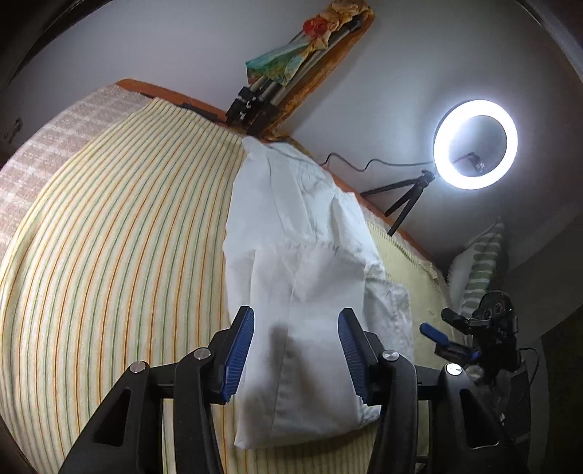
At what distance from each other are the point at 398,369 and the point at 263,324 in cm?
10.8

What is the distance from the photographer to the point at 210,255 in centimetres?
19.3

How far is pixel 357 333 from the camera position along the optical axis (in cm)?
9.5

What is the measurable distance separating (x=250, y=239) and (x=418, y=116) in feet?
1.500

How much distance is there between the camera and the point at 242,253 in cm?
20.2

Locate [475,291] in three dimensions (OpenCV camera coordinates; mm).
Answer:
(763, 171, 700)

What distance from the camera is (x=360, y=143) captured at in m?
0.449

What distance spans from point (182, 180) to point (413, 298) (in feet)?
1.605

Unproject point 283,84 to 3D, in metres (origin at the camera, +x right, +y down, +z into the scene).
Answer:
(-0.017, -0.268, 0.284)

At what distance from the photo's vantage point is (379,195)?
0.576m

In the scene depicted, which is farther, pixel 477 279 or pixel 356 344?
pixel 477 279

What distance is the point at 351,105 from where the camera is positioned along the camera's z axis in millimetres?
375

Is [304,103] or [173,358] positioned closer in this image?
[173,358]

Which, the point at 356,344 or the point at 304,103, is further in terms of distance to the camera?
the point at 304,103

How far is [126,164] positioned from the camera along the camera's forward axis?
6.88 inches

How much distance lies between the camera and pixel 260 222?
242mm

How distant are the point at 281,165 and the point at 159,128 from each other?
18.9 centimetres
